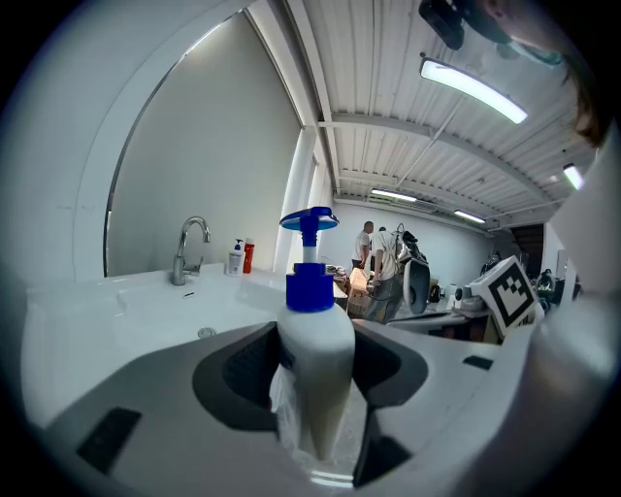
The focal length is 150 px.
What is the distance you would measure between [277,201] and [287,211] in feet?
0.71

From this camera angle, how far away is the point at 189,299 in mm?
413

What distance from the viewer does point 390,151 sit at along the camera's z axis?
87.36 inches

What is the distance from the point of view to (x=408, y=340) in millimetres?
65

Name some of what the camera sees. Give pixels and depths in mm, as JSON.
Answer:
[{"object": "white soap bottle", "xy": [316, 355], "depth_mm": 78}]

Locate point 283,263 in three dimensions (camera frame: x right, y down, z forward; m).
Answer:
(-0.333, 0.176, 1.779)

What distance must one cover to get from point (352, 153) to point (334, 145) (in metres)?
0.63

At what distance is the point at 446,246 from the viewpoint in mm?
3455

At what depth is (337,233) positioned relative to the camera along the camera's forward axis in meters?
4.24

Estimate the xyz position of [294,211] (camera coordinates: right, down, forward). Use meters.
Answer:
(-0.198, -0.464, 1.731)

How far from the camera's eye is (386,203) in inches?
152.62

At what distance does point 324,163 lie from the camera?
2645 millimetres

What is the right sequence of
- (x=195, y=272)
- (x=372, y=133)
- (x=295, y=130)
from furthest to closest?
(x=372, y=133)
(x=295, y=130)
(x=195, y=272)

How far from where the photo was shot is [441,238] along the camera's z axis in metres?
3.50

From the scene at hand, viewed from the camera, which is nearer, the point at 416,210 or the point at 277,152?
the point at 277,152

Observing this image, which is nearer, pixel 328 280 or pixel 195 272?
pixel 328 280

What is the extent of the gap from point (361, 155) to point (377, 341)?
3.36m

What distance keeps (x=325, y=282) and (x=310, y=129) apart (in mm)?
2275
